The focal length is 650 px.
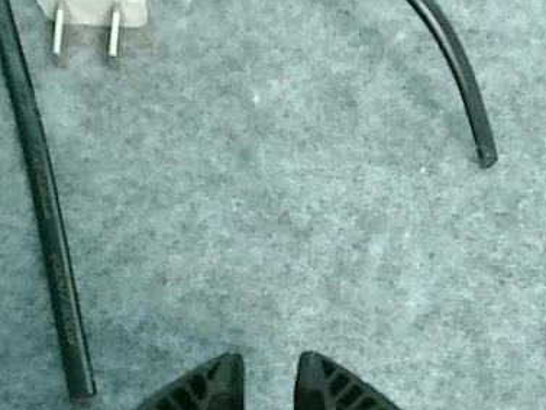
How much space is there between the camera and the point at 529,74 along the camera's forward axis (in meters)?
0.17

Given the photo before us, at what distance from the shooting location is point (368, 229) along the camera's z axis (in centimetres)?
15.4

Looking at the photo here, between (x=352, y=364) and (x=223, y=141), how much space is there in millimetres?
60

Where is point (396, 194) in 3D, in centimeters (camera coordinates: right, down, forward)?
(3.0, -0.2, 15.8)

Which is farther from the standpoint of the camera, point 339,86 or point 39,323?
point 339,86

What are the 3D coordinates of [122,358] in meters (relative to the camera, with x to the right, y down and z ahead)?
(-0.032, 0.032, 0.137)

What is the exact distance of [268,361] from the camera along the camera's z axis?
0.14 m

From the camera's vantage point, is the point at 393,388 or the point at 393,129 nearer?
the point at 393,388

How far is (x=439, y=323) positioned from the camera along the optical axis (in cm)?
14.9

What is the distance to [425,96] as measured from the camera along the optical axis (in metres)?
0.17

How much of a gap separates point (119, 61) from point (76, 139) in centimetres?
2.3

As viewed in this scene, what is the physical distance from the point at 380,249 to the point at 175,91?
0.202ft

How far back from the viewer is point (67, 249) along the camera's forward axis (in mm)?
142

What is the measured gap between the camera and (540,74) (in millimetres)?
176

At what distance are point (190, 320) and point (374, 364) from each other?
1.66 inches

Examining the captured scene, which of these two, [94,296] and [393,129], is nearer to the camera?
[94,296]

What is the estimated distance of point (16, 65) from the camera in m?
0.15

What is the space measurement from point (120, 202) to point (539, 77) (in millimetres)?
114

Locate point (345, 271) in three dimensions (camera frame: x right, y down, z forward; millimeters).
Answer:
(17, 15, 150)

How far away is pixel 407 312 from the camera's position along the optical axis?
0.15m

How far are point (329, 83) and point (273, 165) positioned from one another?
0.090ft
